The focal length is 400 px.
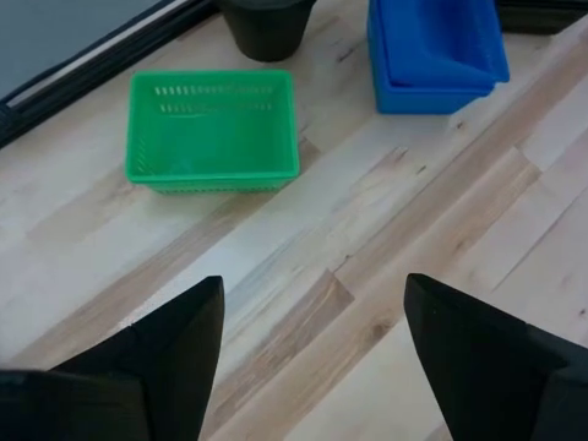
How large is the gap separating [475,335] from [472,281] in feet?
1.217

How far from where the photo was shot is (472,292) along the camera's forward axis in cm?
40.9

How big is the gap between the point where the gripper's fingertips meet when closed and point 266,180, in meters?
0.264

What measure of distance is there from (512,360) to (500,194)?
1.412 ft

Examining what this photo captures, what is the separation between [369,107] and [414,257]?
181 millimetres

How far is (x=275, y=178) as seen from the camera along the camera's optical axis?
355mm

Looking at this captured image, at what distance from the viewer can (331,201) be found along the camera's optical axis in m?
0.424

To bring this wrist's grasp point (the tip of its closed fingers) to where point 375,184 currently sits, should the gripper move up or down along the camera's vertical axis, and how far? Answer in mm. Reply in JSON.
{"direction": "up", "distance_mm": 59}

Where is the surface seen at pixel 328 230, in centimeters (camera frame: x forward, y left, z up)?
(41.3, -3.6, -1.1)

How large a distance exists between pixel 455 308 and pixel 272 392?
0.314 m

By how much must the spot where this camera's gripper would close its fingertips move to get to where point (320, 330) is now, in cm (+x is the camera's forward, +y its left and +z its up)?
(27.2, -1.9, -8.5)

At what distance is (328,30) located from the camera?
494mm

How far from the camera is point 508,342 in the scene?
6.8 centimetres

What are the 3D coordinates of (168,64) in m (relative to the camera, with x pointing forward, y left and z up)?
(0.455, 0.146, 0.181)

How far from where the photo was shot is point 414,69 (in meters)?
0.407

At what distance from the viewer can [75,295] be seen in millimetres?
367

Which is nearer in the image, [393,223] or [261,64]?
[393,223]

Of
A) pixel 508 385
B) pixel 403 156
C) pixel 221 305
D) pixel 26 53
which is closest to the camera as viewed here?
pixel 508 385

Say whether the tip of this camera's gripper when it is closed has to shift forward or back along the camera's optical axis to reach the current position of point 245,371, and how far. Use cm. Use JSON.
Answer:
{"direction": "forward", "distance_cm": 25.3}

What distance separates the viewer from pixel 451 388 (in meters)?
0.084

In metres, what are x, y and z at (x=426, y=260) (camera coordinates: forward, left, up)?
(0.414, -0.137, -0.041)

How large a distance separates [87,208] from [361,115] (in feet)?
1.031

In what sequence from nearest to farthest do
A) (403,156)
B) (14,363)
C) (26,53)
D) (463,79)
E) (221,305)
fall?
(221,305) < (14,363) < (463,79) < (403,156) < (26,53)

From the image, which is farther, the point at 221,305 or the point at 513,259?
the point at 513,259

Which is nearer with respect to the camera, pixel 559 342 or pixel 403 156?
pixel 559 342

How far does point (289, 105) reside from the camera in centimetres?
38.0

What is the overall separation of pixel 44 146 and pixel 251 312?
28.2 centimetres
